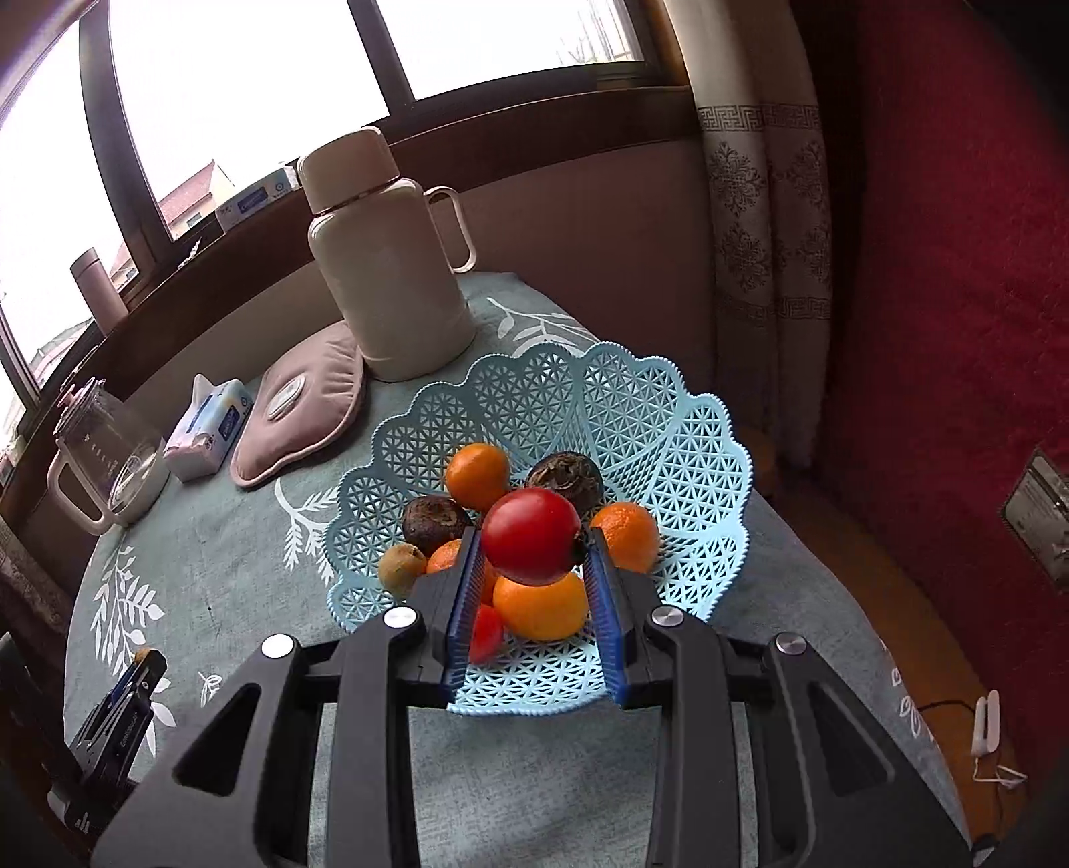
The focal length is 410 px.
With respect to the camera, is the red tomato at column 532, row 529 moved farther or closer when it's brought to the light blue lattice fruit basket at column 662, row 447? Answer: farther
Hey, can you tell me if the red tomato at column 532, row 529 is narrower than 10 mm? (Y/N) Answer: N
